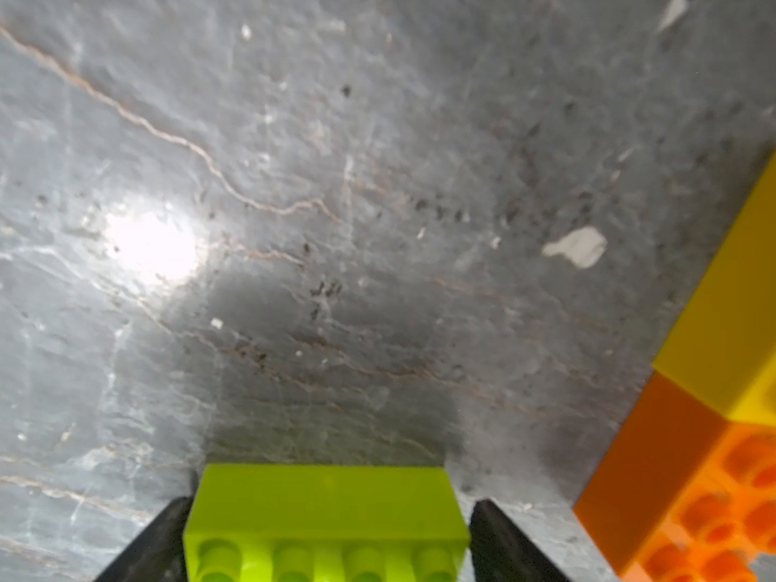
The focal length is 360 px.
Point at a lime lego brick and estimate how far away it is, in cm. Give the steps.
Pixel: (312, 545)
Endpoints: (185, 548), (466, 548)
Apparent size = 466 − 185 = 281 px
Real size ≈ 6.2 cm
Depth = focal length × real size ÷ apparent size = 360 × 6.2 ÷ 281 = 7.9 cm
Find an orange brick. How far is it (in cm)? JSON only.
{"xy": [701, 485], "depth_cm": 8.1}
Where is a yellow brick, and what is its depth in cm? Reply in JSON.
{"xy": [770, 347], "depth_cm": 6.8}
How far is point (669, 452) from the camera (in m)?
0.085
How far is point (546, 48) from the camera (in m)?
0.062
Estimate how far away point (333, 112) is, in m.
0.064
